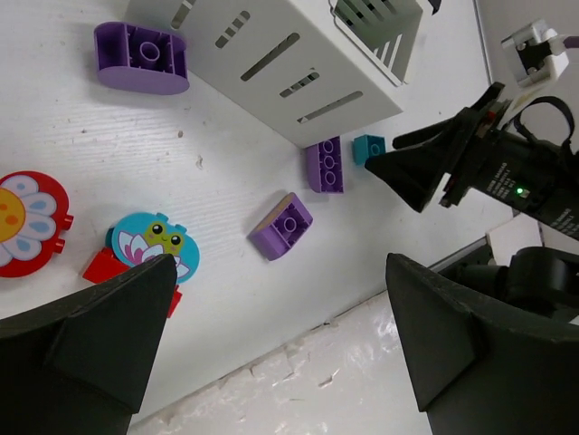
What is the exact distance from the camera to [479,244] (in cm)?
55.8

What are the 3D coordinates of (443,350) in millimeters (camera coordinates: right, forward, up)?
(41, 94, -34)

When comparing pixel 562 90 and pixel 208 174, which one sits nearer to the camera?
pixel 208 174

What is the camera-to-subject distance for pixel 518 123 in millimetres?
308

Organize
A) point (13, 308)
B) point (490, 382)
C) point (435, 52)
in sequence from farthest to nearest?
point (435, 52)
point (13, 308)
point (490, 382)

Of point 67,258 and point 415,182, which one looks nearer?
point 67,258

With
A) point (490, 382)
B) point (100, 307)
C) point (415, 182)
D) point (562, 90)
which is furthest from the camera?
point (562, 90)

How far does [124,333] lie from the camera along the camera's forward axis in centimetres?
10.6

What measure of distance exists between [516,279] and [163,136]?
41.2 cm

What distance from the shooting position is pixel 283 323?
1.112 feet

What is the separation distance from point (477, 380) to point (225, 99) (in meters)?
0.300

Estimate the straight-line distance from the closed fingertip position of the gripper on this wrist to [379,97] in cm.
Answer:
16.4

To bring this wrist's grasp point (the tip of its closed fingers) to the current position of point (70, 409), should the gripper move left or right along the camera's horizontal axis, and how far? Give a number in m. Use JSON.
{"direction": "left", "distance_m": 0.045}

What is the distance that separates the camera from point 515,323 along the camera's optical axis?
0.072m

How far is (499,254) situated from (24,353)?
65.9 cm

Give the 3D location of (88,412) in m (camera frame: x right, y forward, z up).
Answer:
(-0.051, 0.088, -0.048)

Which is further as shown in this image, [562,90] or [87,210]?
[562,90]

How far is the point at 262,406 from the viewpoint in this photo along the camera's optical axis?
316mm

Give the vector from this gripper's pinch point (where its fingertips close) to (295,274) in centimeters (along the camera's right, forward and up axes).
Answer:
(0.9, 20.2, -3.5)

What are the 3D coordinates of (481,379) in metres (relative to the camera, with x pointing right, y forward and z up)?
(0.041, 0.076, -0.034)

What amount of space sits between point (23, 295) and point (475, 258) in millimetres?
552

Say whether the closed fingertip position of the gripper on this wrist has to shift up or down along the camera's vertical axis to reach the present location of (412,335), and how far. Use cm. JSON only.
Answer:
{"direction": "down", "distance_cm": 2.2}

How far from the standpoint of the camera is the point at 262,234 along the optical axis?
0.312 meters

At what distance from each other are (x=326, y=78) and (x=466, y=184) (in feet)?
0.526

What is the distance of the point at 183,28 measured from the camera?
0.255 m

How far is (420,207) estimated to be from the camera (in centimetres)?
34.2

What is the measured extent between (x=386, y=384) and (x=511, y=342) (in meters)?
0.387
